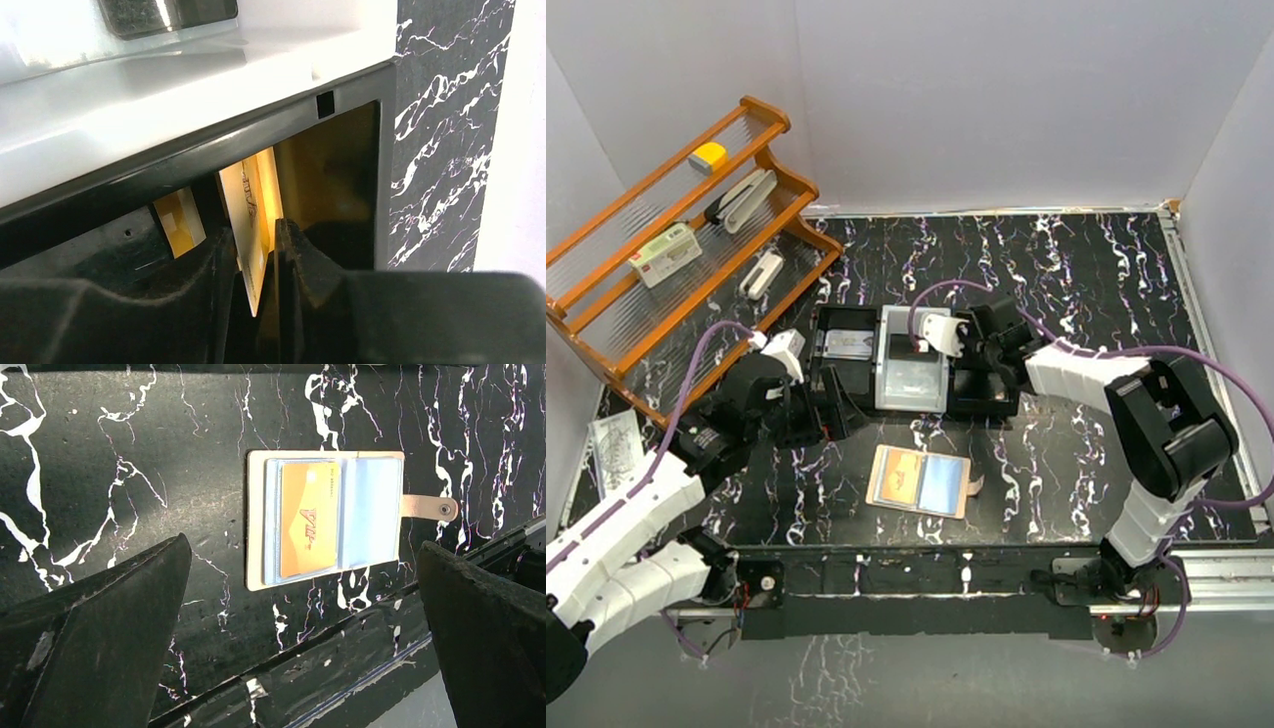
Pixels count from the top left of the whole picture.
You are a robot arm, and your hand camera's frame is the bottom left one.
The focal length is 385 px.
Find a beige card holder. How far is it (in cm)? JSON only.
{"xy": [257, 525], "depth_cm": 27.6}
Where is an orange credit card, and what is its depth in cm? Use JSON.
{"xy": [309, 520], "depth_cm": 29.6}
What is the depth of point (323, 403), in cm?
30.1
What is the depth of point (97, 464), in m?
0.219
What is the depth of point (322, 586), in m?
0.327
